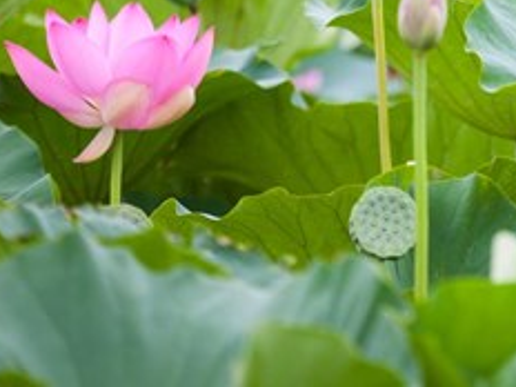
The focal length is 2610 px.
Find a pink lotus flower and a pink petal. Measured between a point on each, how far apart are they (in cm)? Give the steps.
Pink lotus flower: at (116, 72), depth ≈ 264.9 cm
Pink petal: at (52, 87), depth ≈ 267.8 cm
Offset across the image ≈ 7.1 cm
Depth offset = 267.8 - 264.9 = 2.9 cm
Total distance = sqrt(offset across the image^2 + depth offset^2) = sqrt(7.1^2 + 2.9^2) = 7.7 cm
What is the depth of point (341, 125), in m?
3.021
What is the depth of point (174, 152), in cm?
304.8
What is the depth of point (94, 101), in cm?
268.2
